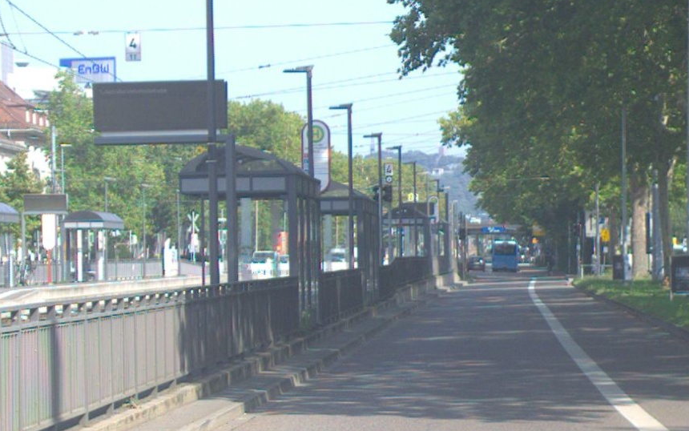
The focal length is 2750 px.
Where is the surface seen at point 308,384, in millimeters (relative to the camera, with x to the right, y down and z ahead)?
(-435, 2013, 32874)

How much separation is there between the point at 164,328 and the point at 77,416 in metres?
4.96

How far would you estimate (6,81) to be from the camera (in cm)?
1689

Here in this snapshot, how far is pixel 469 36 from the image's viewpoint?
5521cm

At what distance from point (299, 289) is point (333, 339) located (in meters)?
5.31

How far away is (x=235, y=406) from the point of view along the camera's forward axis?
27.7m

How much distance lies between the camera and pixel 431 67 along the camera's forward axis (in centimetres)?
5527

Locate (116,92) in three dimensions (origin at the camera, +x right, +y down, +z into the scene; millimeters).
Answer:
(-2840, -1514, 34186)

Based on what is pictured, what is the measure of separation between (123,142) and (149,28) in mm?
14038

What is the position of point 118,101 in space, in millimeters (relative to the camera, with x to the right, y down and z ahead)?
(-2819, -1408, 34192)

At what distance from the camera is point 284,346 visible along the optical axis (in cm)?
3591

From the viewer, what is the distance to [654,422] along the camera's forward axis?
25719mm

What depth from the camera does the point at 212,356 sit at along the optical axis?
27.9m

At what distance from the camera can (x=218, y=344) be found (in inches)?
1116

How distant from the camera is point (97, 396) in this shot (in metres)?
20.2

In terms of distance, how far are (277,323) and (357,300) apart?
1664 cm
